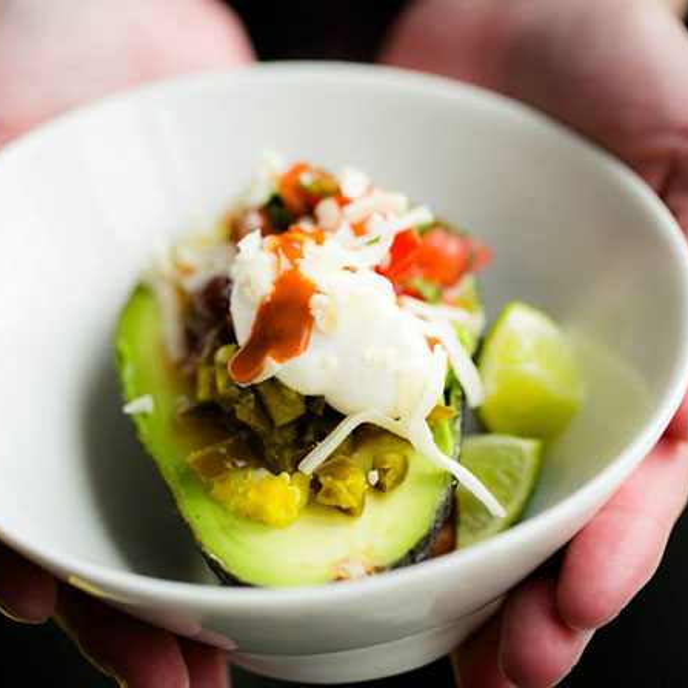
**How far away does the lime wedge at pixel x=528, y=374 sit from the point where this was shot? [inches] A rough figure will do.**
14 inches

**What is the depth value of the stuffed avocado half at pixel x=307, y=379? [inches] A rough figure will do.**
12 inches

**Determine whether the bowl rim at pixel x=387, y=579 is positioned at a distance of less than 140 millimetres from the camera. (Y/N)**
N

